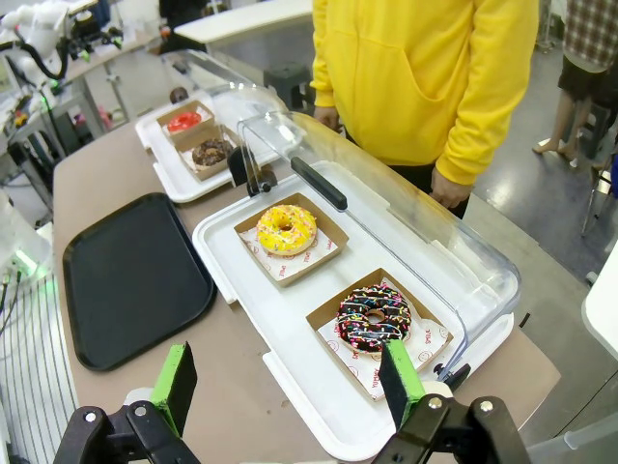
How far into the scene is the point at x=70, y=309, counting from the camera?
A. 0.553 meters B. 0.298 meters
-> A
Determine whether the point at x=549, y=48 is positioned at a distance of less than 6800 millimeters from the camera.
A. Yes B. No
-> A
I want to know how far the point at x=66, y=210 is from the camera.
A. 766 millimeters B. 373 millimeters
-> A
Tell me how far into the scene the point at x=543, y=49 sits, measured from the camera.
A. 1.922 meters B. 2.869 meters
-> B
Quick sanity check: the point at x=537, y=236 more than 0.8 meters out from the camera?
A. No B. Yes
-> B
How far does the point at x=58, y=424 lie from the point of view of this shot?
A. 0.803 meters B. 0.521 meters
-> B
